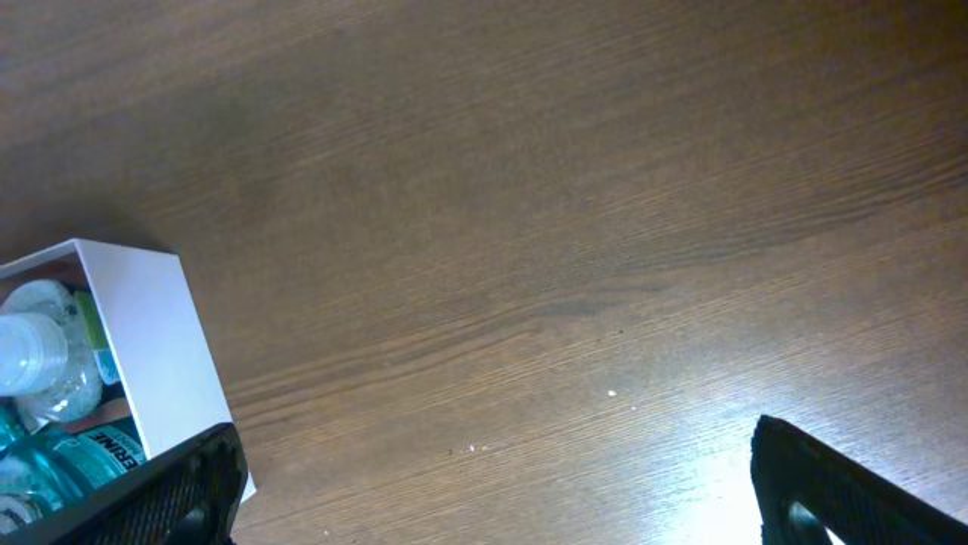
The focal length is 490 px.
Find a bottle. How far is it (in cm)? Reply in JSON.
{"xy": [49, 365], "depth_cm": 25.6}
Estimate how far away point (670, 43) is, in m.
0.37
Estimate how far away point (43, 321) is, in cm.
26.2
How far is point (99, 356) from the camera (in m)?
0.28
